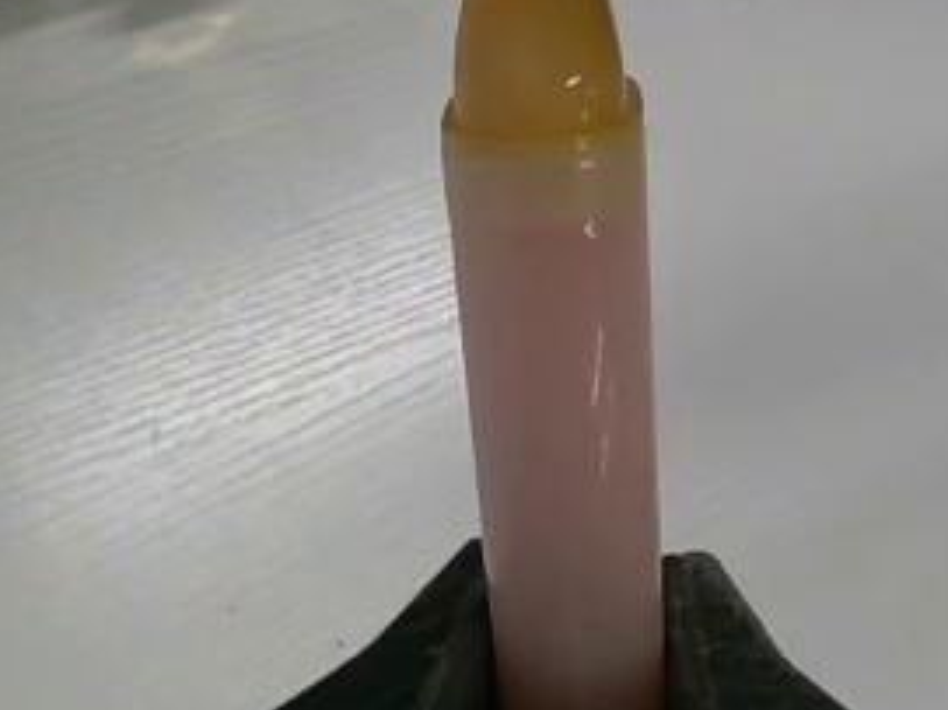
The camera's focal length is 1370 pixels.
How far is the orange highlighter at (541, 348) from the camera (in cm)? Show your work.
Real size ≈ 1.3 cm
Edges: (466, 351), (648, 344)
Apparent size = √((648 - 466)² + (351 - 344)²) = 182 px
Distance = focal length × real size / apparent size = 1370 × 1.3 / 182 = 9.8 cm
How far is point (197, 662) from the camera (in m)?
0.328
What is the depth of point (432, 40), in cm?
40.9
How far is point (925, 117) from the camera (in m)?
0.475
